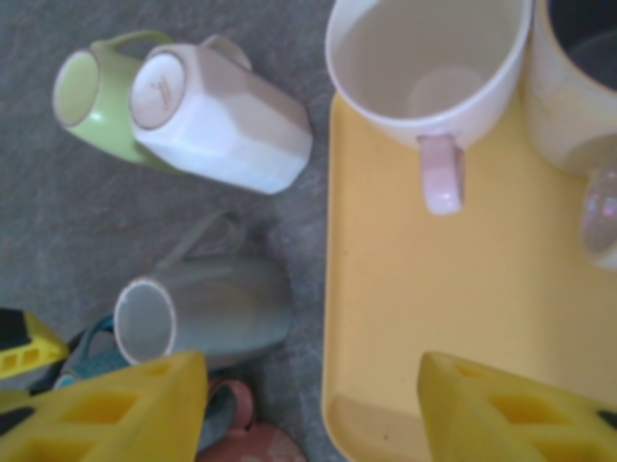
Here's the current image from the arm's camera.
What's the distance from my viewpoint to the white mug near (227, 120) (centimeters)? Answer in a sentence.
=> The white mug near (227, 120) sits 21.3 cm from the camera.
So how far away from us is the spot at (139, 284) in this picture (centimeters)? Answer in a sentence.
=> The spot at (139, 284) has a depth from the camera of 21.7 cm.
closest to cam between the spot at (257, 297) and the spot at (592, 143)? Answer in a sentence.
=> Of the spot at (257, 297) and the spot at (592, 143), nearest the camera position is the spot at (592, 143).
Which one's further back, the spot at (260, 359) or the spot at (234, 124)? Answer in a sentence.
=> Seen from the camera, of the spot at (260, 359) and the spot at (234, 124) the further one is the spot at (260, 359).
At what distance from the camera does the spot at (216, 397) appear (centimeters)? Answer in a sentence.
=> The z-distance from the camera to the spot at (216, 397) is 30.6 cm.
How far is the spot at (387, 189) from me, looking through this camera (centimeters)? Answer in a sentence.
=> The estimated depth of the spot at (387, 189) from the camera is 25.7 cm.
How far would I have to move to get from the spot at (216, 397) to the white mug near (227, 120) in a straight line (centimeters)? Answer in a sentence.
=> The vector from the spot at (216, 397) to the white mug near (227, 120) has a length of 22.1 cm.
